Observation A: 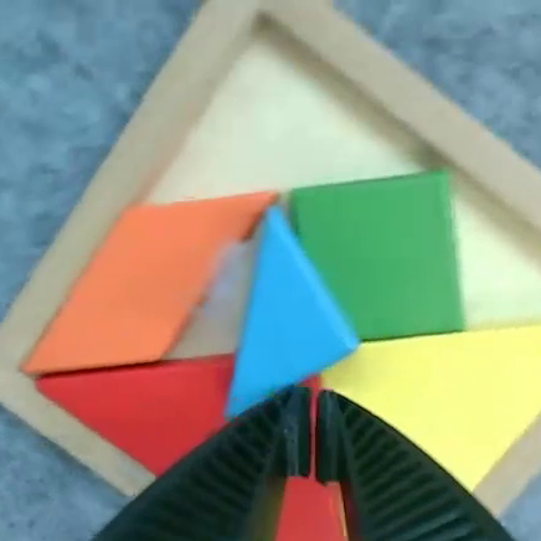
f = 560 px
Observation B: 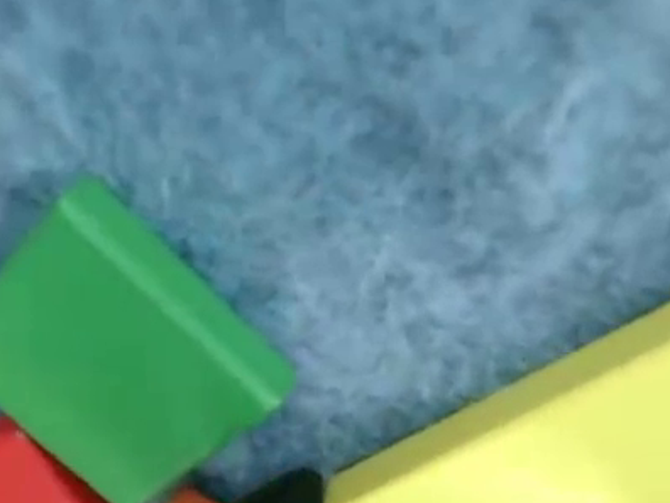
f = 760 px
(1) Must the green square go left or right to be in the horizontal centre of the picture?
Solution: right
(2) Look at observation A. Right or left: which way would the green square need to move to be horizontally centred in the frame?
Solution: left
